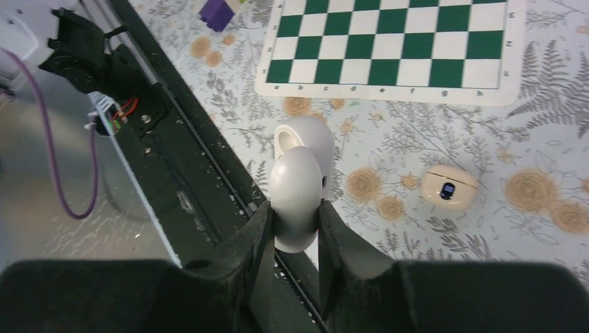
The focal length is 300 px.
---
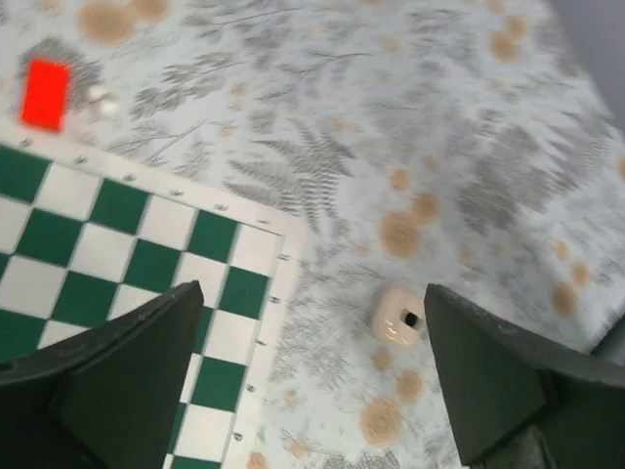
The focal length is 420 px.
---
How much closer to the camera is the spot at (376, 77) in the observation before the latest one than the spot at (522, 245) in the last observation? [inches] 2.8 inches
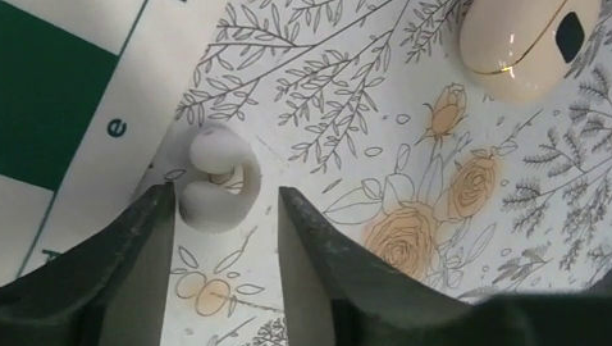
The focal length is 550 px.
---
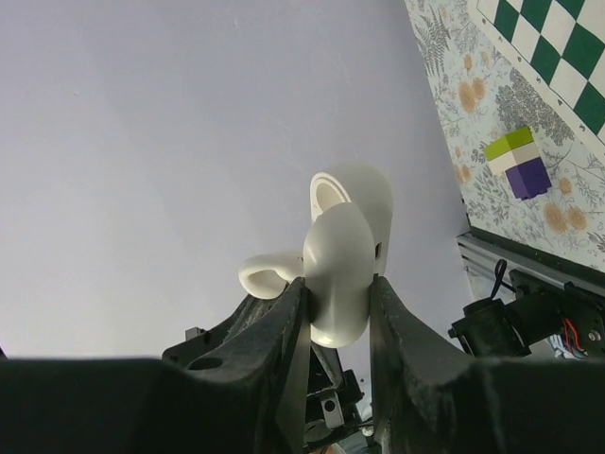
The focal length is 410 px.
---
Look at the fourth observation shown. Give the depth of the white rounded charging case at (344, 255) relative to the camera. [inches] 4.8 inches
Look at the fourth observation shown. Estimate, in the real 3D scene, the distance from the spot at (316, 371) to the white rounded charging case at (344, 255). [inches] 5.0 inches
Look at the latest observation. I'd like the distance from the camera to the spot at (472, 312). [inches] 20.8 inches
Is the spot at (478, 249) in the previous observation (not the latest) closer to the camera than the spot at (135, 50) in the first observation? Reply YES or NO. YES
